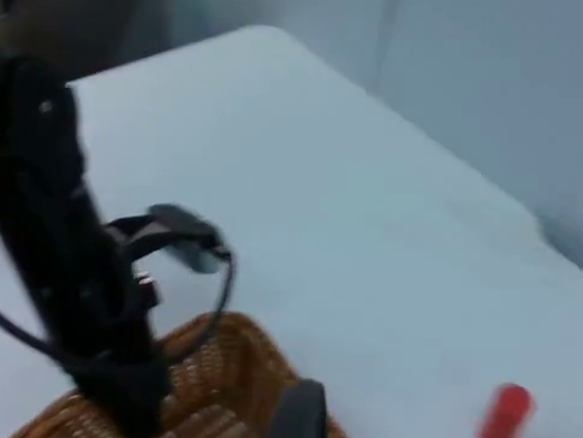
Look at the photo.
Input: Estimate, in the real 3D scene, the distance from the basket at (183,430) to the cylinder at (503,418). Give it in centimetres.
Output: Approx. 24.4 cm.
Input: Give me the range from the camera to the cylinder at (503,418). Give it in centimetres.
Output: Approx. 55.5 cm.
Input: Could you tell me how far apart the spot at (339,238) and the spot at (535,151) really are? Give it in centimetres.
Output: Approx. 23.3 cm.
